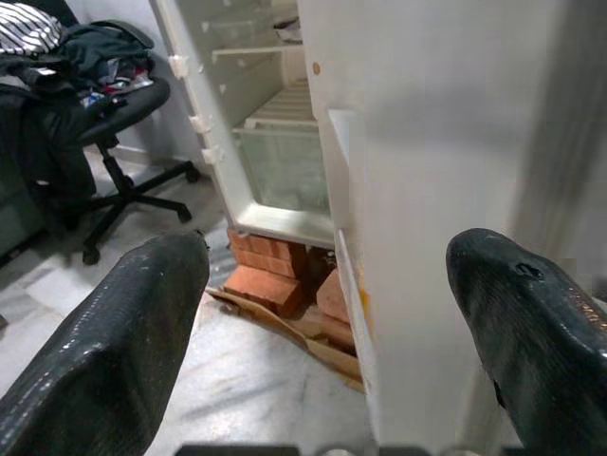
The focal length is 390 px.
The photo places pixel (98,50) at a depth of forty-eight inches.
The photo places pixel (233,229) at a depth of forty-one inches.
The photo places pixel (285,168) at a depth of thirty-six inches.
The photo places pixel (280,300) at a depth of forty inches.
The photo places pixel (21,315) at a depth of forty-eight inches.
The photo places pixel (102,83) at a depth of forty-eight inches.
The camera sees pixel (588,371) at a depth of two inches.
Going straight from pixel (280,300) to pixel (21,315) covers thirty-four inches.
